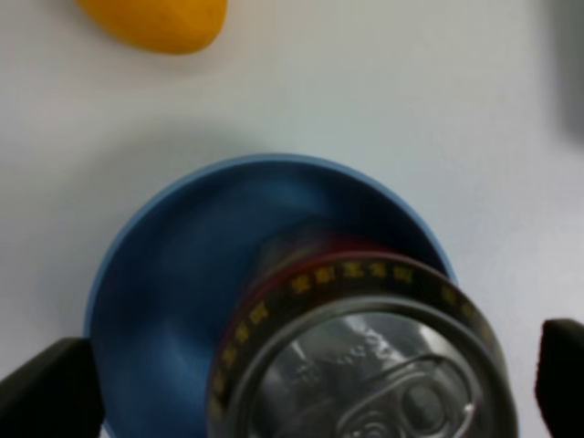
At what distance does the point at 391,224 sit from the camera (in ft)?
0.640

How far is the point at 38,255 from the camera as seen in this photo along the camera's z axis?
21.0 centimetres

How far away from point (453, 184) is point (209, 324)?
0.112m

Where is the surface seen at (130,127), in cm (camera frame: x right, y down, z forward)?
(-6.4, -3.6, 21.2)

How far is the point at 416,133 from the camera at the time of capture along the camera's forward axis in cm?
22.4

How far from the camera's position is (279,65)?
21.7cm

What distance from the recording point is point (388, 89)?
0.222m

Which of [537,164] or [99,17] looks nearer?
[99,17]

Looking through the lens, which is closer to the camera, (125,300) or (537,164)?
(125,300)

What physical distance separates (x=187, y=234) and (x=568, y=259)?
157 millimetres

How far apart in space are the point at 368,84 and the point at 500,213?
3.00 inches

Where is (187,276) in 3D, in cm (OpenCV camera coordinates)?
(-4.1, 2.0, 20.5)

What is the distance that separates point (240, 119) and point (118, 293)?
8.1 centimetres

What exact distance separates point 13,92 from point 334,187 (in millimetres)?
124

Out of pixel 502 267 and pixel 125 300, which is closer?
pixel 125 300

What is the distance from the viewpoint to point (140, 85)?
0.211 m

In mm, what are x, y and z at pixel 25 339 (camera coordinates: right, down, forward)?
(-103, 44, 211)

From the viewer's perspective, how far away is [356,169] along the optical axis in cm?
22.3

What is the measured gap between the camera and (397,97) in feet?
0.729

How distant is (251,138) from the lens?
0.714 feet

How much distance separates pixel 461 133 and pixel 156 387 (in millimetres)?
152
